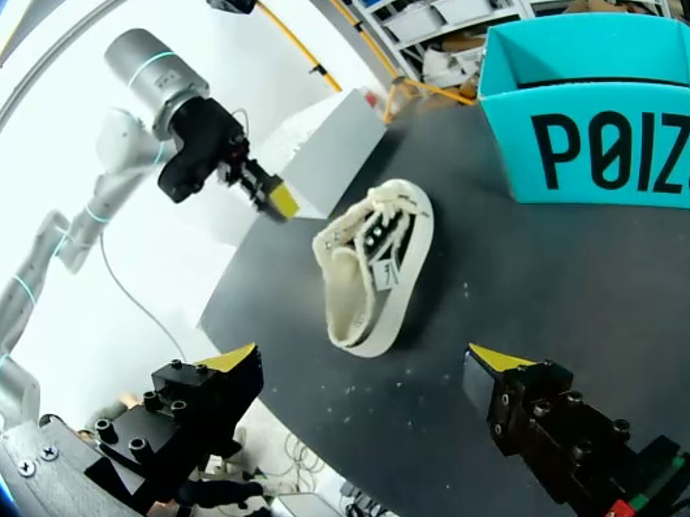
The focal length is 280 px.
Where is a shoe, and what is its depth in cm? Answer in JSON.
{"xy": [370, 272], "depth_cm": 30.4}
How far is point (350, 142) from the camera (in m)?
0.57
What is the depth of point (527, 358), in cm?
21.4
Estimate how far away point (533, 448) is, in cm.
4.9
